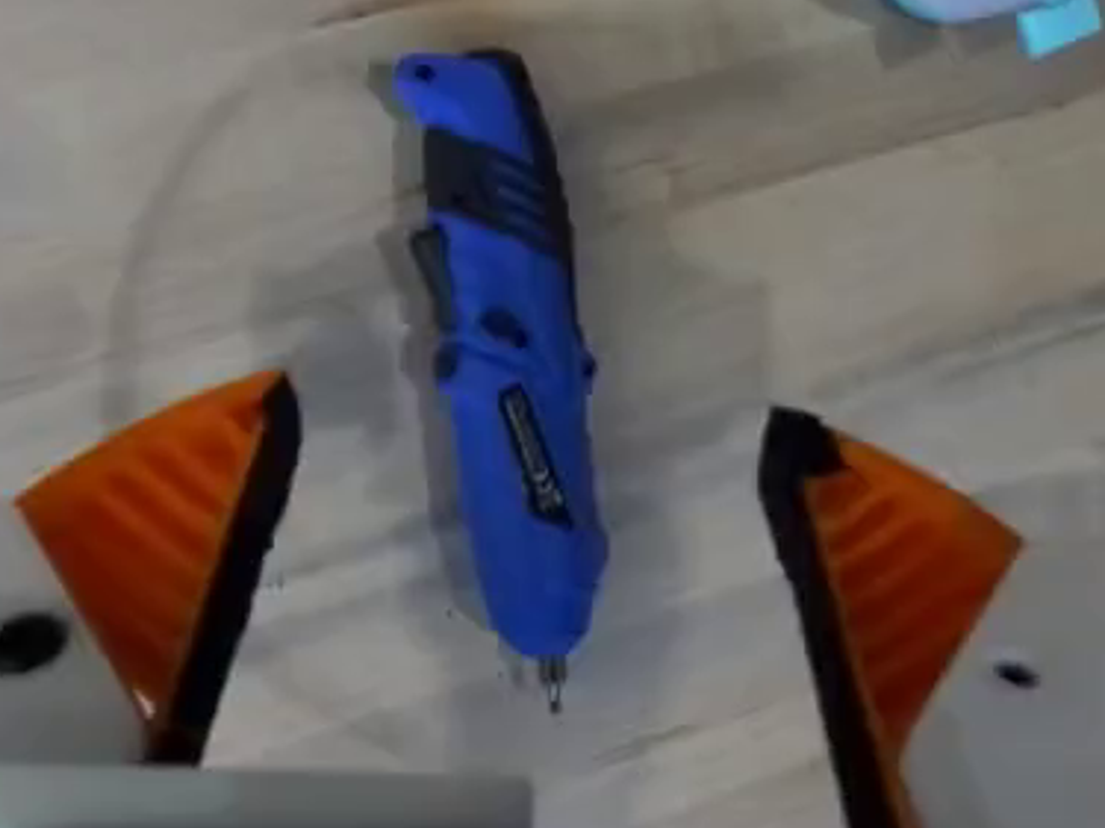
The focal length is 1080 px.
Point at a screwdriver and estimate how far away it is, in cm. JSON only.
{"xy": [514, 366], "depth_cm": 34.7}
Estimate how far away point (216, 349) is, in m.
0.367
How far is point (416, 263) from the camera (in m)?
0.357
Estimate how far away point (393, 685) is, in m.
0.394
